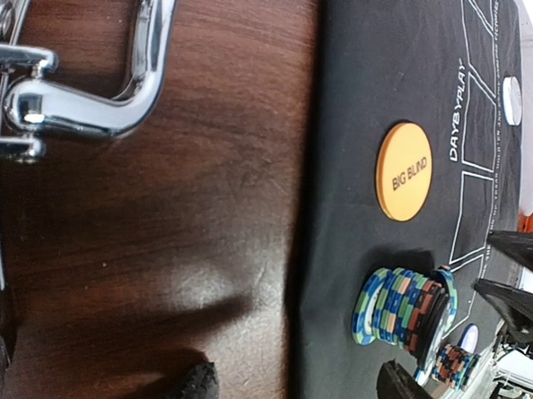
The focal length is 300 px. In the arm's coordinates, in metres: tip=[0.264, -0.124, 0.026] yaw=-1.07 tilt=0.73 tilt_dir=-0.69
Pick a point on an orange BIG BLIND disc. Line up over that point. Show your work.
Orange BIG BLIND disc: pixel (406, 156)
Where the gripper would land: (264, 351)
Offset right in the image ≈ 0.076 m
Offset up in the image ≈ 0.075 m
Image right, in the arm's axes = (cos(yaw), sin(yaw)) = (cos(-1.07), sin(-1.07)) = (0.480, -0.877)
Image up, in the arm's axes = (-sin(yaw), cos(yaw)) = (0.877, 0.480)
Move = offset right × image right + offset up × image up = 0.076 × (0.480, -0.877) + 0.075 × (0.877, 0.480) = (0.102, -0.031) m
New position = tip + move = (0.264, -0.124) + (0.102, -0.031) = (0.366, -0.155) m
Length of the move = √(0.102² + (-0.031)²) = 0.107 m
Lined up already (within 0.02 m)? 0.107 ≥ 0.02, so no
